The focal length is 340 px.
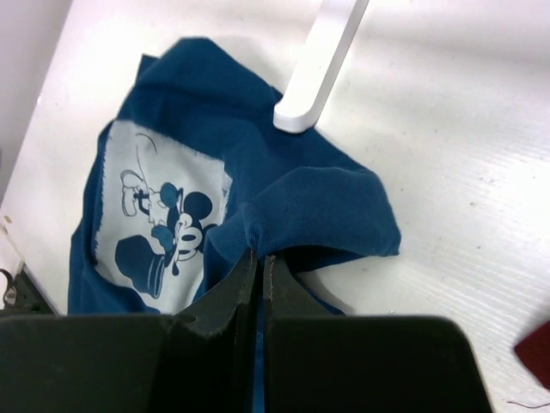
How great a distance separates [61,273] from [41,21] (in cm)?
44.3

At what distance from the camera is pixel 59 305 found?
0.460 metres

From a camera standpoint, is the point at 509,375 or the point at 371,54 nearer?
the point at 509,375

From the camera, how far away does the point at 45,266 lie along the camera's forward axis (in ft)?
1.619

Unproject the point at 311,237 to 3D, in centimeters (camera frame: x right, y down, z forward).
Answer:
(1.5, 1.2, 14.5)

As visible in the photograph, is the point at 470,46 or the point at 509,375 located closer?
the point at 509,375

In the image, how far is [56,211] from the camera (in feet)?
1.634

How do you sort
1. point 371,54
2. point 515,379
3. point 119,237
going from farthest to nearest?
point 119,237 > point 371,54 > point 515,379

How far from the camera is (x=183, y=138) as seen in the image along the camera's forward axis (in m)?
0.316

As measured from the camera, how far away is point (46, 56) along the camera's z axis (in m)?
0.611

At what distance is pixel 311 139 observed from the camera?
0.913 feet

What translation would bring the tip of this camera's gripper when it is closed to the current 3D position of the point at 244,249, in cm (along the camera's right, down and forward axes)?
(-0.9, -0.1, 0.2)

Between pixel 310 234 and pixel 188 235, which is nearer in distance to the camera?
pixel 310 234

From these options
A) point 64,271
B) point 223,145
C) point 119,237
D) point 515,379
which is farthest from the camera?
point 64,271

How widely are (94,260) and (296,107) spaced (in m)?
0.273

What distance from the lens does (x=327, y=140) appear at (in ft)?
0.910

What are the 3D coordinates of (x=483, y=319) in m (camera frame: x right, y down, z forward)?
(0.127, 0.068, 0.207)

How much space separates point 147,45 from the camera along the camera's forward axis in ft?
1.418

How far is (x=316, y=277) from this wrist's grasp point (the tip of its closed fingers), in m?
0.129

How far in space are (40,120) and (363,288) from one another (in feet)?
1.968

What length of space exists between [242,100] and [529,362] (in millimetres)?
271

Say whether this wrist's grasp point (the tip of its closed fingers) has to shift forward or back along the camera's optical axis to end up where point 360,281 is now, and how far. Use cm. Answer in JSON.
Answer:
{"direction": "forward", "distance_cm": 10.0}

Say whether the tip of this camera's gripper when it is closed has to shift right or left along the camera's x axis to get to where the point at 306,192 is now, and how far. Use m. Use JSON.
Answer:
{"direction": "right", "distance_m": 0.019}

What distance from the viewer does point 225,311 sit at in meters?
0.080

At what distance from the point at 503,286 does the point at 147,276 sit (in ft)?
0.986

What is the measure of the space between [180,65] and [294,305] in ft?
0.925

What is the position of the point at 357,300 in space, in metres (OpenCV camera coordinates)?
(0.060, 0.067, 0.249)
